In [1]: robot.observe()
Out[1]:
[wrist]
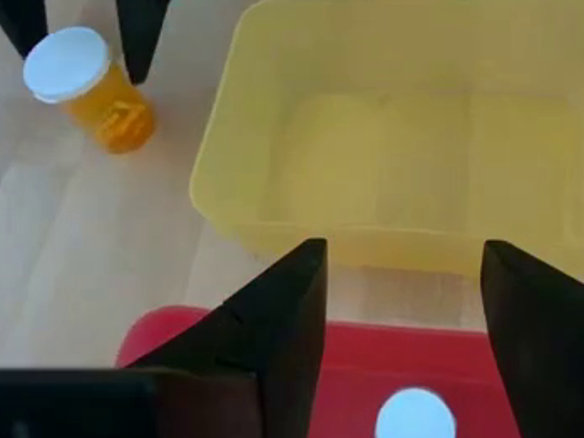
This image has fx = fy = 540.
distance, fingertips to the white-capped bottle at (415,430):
3.7 inches
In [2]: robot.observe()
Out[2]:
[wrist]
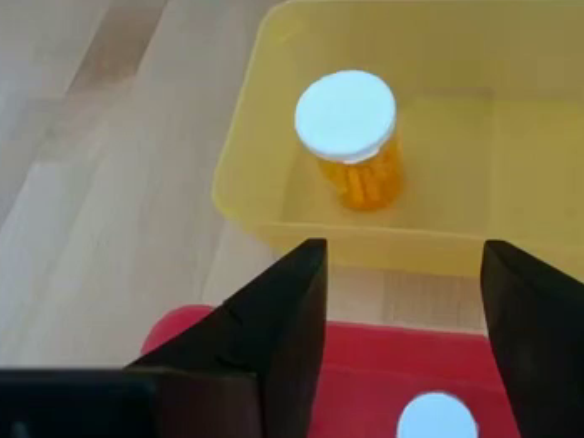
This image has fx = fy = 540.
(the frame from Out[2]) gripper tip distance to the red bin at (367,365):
5.9 inches
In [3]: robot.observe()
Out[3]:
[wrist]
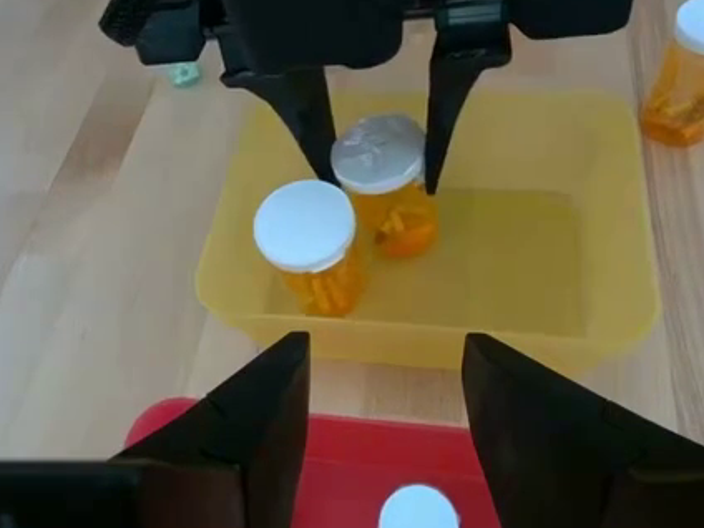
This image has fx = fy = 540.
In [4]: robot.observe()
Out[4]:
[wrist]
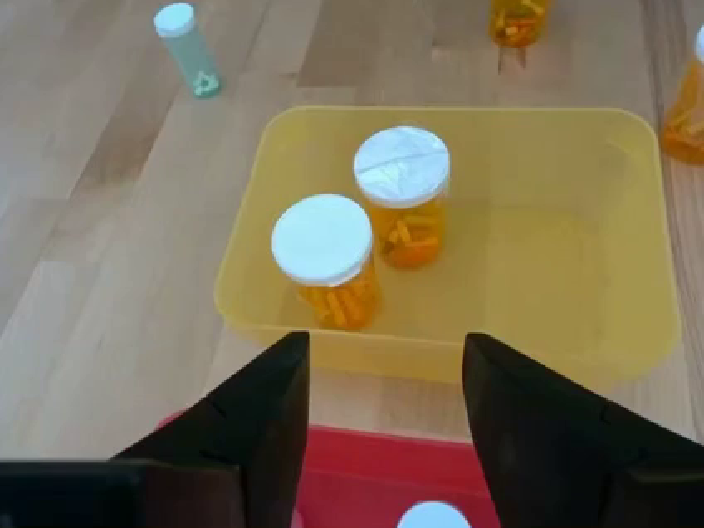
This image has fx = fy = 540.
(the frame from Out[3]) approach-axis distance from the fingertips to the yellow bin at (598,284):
6.0 inches
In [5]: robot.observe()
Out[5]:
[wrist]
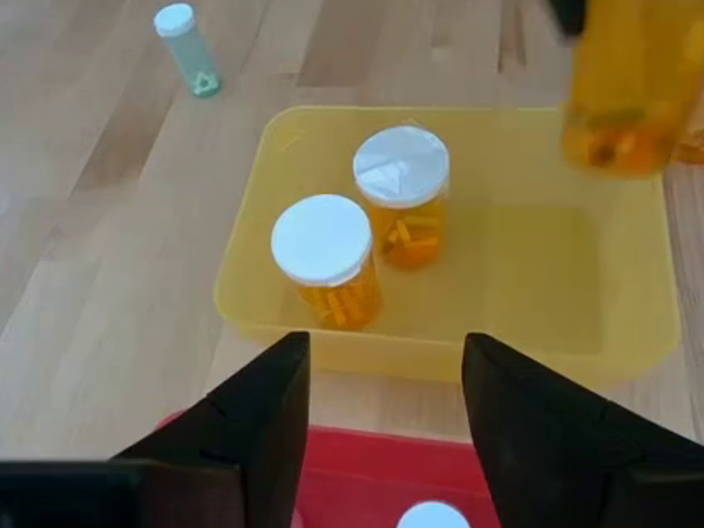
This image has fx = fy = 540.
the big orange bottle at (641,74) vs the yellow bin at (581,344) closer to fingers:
the big orange bottle
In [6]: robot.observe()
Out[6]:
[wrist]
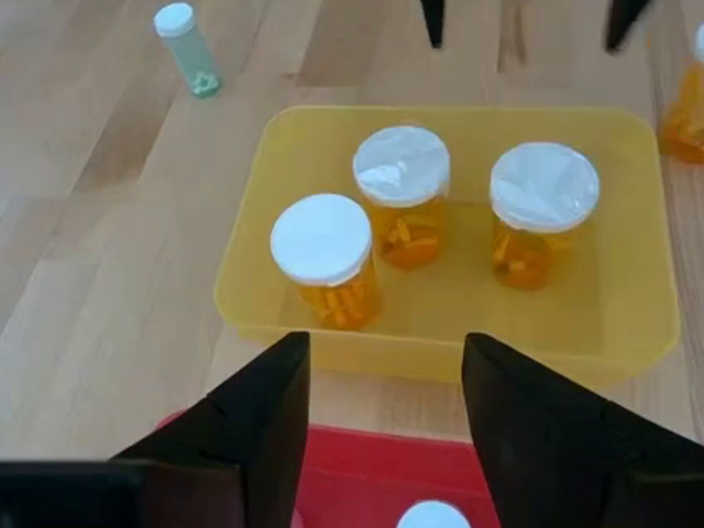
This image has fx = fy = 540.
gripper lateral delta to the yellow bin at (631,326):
4.9 inches right
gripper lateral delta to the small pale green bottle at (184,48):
4.5 inches left
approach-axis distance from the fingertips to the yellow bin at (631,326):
4.9 inches
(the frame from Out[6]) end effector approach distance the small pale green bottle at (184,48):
11.8 inches
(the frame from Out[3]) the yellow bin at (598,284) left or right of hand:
right
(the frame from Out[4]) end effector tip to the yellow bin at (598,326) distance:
7.8 inches
